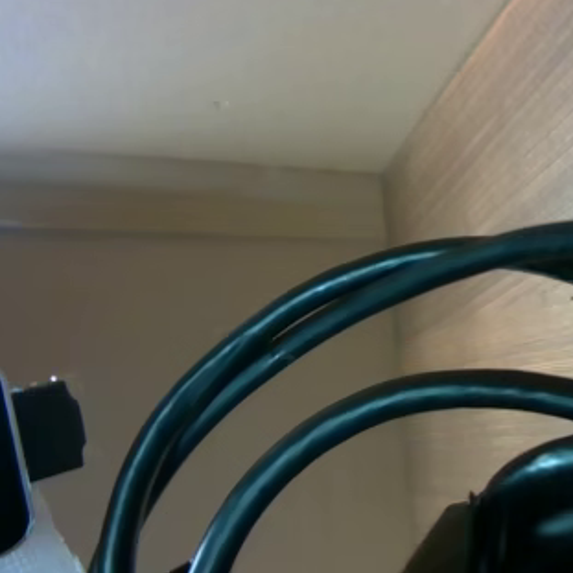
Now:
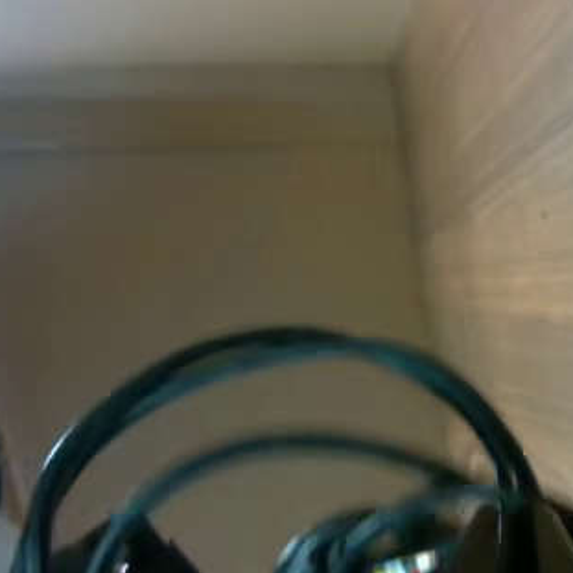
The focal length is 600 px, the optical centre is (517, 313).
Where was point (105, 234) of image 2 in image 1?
[71, 320]
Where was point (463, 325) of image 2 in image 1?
[455, 425]
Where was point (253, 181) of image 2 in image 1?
[238, 274]
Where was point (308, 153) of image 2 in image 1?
[297, 251]
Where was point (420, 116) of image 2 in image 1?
[419, 219]
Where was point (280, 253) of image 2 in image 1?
hidden
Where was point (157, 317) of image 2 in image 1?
[114, 412]
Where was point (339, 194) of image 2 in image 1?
hidden
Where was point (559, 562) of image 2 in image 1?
on the gripper
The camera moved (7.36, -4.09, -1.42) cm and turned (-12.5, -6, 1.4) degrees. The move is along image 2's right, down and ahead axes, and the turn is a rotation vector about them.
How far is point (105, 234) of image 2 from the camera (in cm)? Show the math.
Same point in image 1: (71, 320)
Lens distortion: small
Without the rotation = (71, 320) rotated by (12.5, 6, -1.4) degrees = (153, 201)
Disparity in x = 153 - 105 = 48 px
Pixels from centre = 153 - 517 = -364 px
Depth = (focal length * move right - pixels from centre * move ahead) / disparity = (600 * 7.36 - (-364) * (-1.42)) / 48 = (4416 - 516.88) / 48 = 3899.12 / 48 = 81.2 cm
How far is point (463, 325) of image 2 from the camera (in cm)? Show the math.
Same point in image 1: (455, 425)
Lens distortion: small
Without the rotation = (455, 425) rotated by (12.5, 6, -1.4) degrees = (520, 293)
Disparity in x = 520 - 463 = 57 px
Pixels from centre = 520 - 517 = 3 px
Depth = (focal length * move right - pixels from centre * move ahead) / disparity = (600 * 7.36 - 3 * (-1.42)) / 57 = (4416 - (-4.26)) / 57 = 4420.26 / 57 = 77.5 cm
